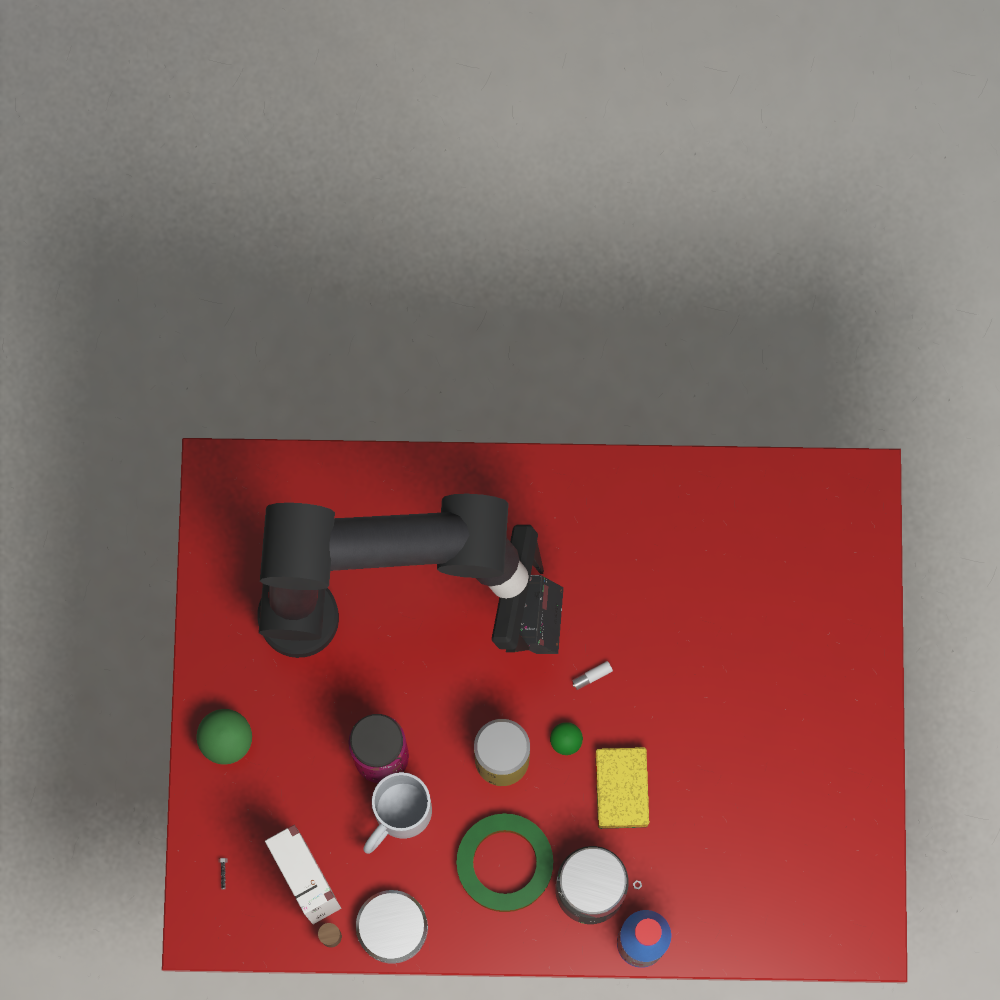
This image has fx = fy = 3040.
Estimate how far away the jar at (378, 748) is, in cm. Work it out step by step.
Physical span ≈ 7.4 cm
Opposite edges: (366, 716), (389, 774)
Span in the image = √((389 - 366)² + (774 - 716)²) = 62 px
Depth = focal length × physical span / span in the image = 3040 × 7.4 / 62 = 362.8 cm
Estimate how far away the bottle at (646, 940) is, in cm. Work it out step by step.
Physical span ≈ 5.6 cm
Opposite edges: (622, 928), (666, 950)
Span in the image = √((666 - 622)² + (950 - 928)²) = 49 px
Depth = focal length × physical span / span in the image = 3040 × 5.6 / 49 = 347.4 cm
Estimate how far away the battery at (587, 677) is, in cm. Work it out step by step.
Physical span ≈ 5.1 cm
Opposite edges: (573, 685), (610, 666)
Span in the image = √((610 - 573)² + (685 - 666)²) = 42 px
Depth = focal length × physical span / span in the image = 3040 × 5.1 / 42 = 369.1 cm
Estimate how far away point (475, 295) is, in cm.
459.1
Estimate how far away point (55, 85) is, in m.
4.662
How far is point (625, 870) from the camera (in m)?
3.546
